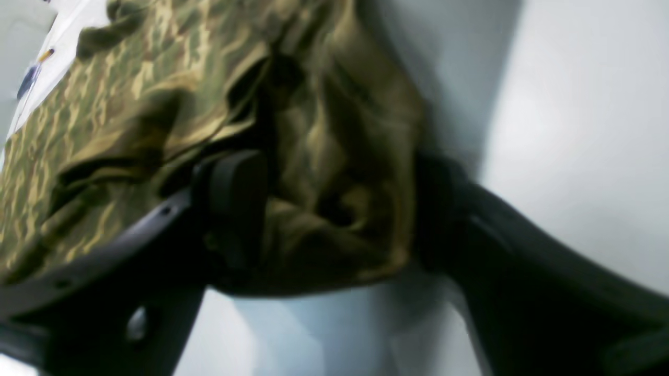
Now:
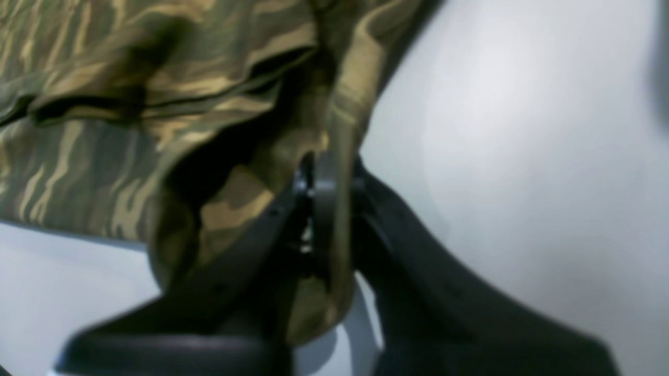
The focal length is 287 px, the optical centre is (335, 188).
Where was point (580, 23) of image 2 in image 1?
out of view
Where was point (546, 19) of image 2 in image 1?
[665, 119]
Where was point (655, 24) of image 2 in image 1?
out of view
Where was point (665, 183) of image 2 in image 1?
out of view
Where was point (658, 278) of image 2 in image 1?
out of view
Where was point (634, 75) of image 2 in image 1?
out of view
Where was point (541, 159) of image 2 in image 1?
out of view
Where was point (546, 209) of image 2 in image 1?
out of view
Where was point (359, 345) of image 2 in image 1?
out of view
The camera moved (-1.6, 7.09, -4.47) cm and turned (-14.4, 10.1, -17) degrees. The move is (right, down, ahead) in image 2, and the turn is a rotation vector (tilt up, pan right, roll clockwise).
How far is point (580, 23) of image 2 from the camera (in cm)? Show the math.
Match in image 1: out of view, so can't triangulate
Depth by eye ≈ 14.1 cm
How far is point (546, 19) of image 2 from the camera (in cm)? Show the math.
Match in image 1: (665, 119)
Lens distortion: too large to triangulate
Depth by eye ≈ 14.5 cm
